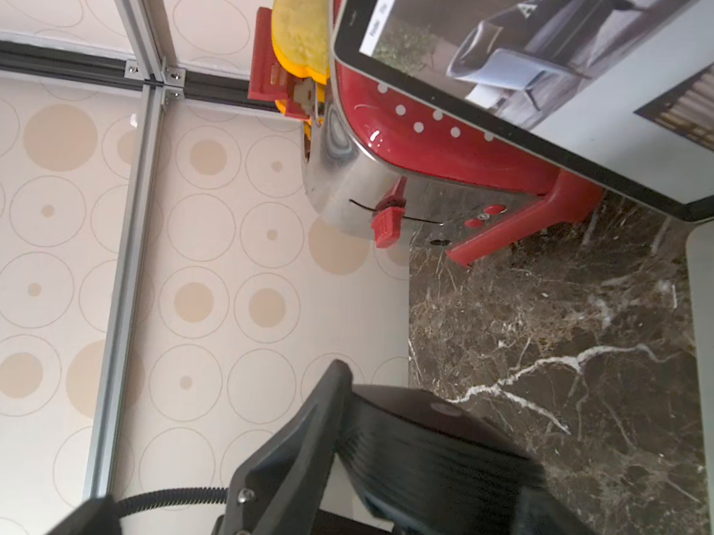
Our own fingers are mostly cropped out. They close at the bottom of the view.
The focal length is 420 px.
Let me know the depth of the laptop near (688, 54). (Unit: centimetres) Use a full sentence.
From the lens, the laptop near (688, 54) is about 13.7 cm away.

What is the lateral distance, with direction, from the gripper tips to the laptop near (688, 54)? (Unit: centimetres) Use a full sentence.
Laterally, the laptop near (688, 54) lies away from the gripper tips by 12.1 cm right.

